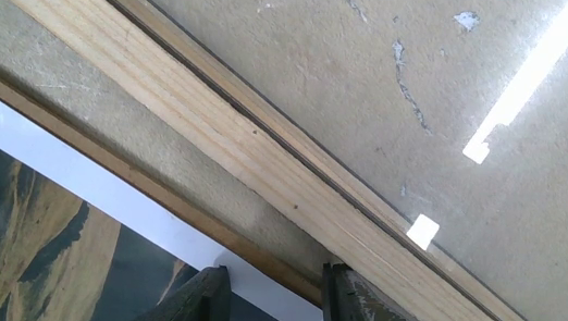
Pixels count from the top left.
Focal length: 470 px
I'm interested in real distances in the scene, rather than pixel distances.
From the spot at pixel (x=451, y=37) to the spot at pixel (x=306, y=186) it is sixty-one millimetres.
The camera sees the spot at pixel (x=465, y=27) at a depth of one hundred thirty-seven millimetres.
The depth at the spot at pixel (x=298, y=114) is one hundred forty-two millimetres.
